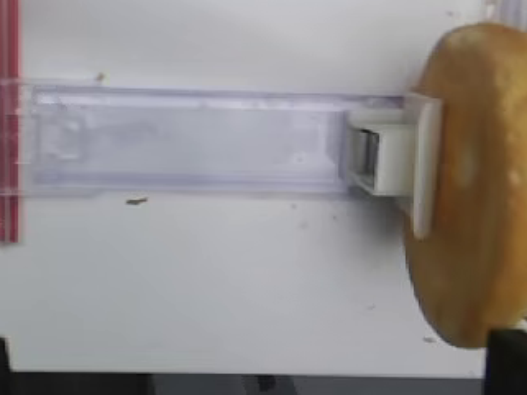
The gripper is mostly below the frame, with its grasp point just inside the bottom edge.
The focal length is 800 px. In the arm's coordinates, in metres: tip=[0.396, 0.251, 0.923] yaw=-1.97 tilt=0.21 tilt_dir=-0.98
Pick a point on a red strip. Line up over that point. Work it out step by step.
Red strip: pixel (5, 153)
Going straight down, the gripper lands at: (189, 193)
Gap right in the image ≈ -0.061 m
Gap up in the image ≈ 0.016 m
Image right, in the arm's axes = (cos(yaw), sin(yaw)) = (cos(-1.97), sin(-1.97)) = (-0.389, -0.921)
Image up, in the arm's axes = (-sin(yaw), cos(yaw)) = (0.921, -0.389)
Move = gap right * image right + gap up * image up = -0.061 * (-0.389, -0.921) + 0.016 * (0.921, -0.389) = (0.038, 0.050) m
Target = tip + move = (0.396, 0.251) + (0.038, 0.050) = (0.434, 0.301) m
Distance to move = sqrt(0.038^2 + 0.050^2) = 0.063 m
Lined up before moving (within 0.02 m)? 0.063 >= 0.02, so no
